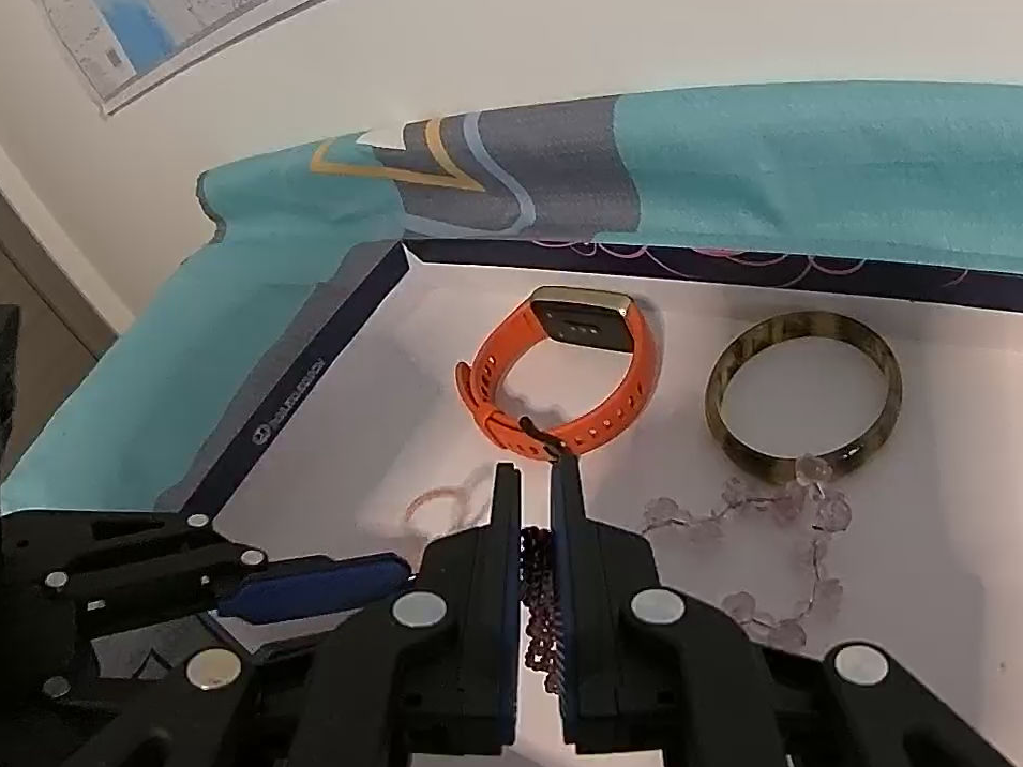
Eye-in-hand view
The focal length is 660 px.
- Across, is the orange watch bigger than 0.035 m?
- Yes
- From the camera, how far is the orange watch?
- 0.239 m
